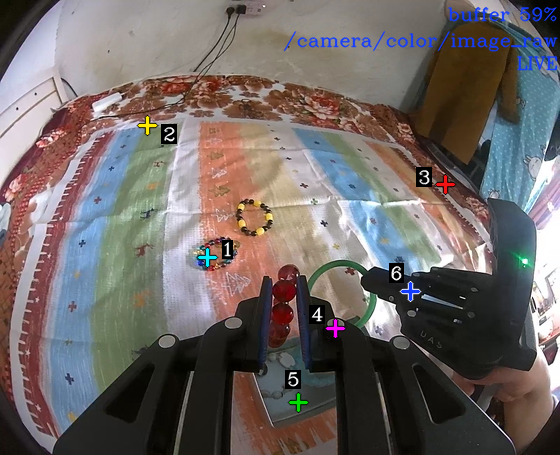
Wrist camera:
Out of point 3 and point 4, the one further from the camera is point 3.
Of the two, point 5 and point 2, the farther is point 2.
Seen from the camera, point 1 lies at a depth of 313 millimetres.
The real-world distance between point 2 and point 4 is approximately 738 millimetres.
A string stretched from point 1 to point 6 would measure 273 millimetres.
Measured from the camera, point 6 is 152 millimetres away.
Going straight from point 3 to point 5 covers 1054 millimetres.
